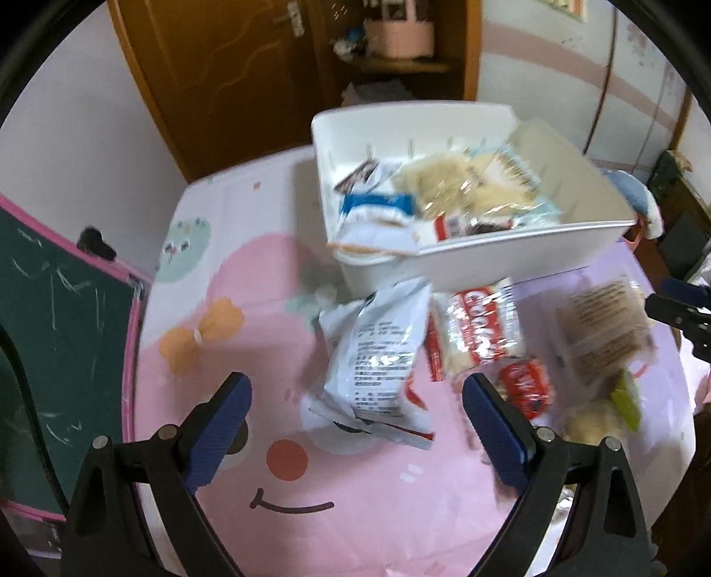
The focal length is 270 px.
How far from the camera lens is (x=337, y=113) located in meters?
0.275

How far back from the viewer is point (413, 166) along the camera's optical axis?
0.978 ft

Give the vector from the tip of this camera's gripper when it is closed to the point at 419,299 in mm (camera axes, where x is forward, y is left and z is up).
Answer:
(31, -40, 35)

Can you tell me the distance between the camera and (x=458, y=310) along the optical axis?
0.642 feet

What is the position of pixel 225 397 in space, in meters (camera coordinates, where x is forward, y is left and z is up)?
(0.088, 0.047, -0.035)

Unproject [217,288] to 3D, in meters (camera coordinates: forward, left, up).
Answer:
(0.268, 0.145, 0.013)

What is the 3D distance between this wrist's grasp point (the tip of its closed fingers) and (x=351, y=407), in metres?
0.033

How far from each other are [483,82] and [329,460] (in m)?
0.992

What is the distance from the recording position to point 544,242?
16.7 cm

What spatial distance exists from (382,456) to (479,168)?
32.5 centimetres

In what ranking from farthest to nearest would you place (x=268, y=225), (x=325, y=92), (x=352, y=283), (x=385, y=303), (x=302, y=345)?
1. (x=325, y=92)
2. (x=268, y=225)
3. (x=302, y=345)
4. (x=352, y=283)
5. (x=385, y=303)

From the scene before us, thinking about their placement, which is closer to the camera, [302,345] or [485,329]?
[485,329]

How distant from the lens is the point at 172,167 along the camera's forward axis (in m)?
1.079

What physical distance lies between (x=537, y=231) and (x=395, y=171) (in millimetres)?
225

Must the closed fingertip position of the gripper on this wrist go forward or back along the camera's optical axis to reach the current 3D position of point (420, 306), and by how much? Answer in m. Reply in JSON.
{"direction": "forward", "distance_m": 0.031}

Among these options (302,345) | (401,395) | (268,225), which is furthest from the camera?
(268,225)

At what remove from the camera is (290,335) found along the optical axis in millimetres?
231

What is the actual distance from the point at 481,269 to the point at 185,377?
10.91 inches

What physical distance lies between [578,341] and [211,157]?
5.278 ft

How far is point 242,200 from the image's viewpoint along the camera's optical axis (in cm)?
34.0

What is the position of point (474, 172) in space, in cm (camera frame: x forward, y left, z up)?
(28.1, -14.5, 15.5)

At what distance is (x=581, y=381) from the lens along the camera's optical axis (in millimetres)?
162

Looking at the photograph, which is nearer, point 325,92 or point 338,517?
point 338,517

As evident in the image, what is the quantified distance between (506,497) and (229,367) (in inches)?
10.05

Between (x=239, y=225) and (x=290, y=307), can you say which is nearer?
(x=290, y=307)

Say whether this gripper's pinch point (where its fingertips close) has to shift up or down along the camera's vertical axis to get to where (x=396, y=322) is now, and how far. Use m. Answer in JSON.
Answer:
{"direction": "up", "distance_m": 0.022}

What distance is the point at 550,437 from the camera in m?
0.061
